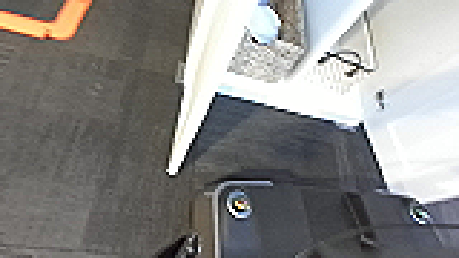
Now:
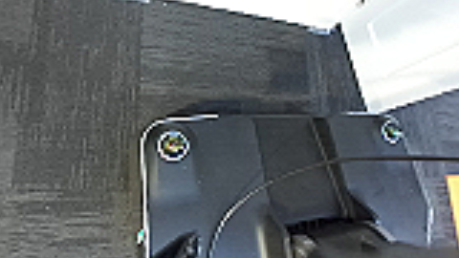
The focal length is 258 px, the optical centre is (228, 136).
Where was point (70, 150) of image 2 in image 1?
[133, 216]
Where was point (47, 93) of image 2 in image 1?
[122, 163]
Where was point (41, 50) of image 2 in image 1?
[123, 128]
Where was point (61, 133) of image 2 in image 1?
[128, 199]
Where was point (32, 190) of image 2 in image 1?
[97, 251]
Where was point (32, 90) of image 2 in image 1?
[112, 160]
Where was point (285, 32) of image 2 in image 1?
[315, 127]
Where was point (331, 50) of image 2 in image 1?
[355, 143]
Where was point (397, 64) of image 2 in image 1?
[417, 160]
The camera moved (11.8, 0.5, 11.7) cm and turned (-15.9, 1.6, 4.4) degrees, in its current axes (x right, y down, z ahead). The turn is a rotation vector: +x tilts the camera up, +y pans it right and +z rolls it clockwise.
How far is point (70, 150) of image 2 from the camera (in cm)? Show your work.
Same point in image 1: (133, 216)
Lens distortion: small
Without the rotation = (133, 216) rotated by (15.9, -1.6, -4.4) degrees = (133, 149)
Parallax in x = 133 - 70 = 63 px
Pixels from centre = 133 - 228 = -95 px
Depth = (focal length * move right - pixels from centre * move ahead) / parallax = (258 * 11.8 - (-95) * 11.7) / 63 = (3044.4 - (-1111.5)) / 63 = 4155.9 / 63 = 66.0 cm
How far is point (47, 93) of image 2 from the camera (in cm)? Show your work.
Same point in image 1: (122, 163)
Lens distortion: small
Without the rotation = (122, 163) rotated by (15.9, -1.6, -4.4) degrees = (113, 99)
Parallax in x = 113 - 47 = 66 px
Pixels from centre = 113 - 228 = -115 px
Depth = (focal length * move right - pixels from centre * move ahead) / parallax = (258 * 11.8 - (-115) * 11.7) / 66 = (3044.4 - (-1345.5)) / 66 = 4389.9 / 66 = 66.5 cm
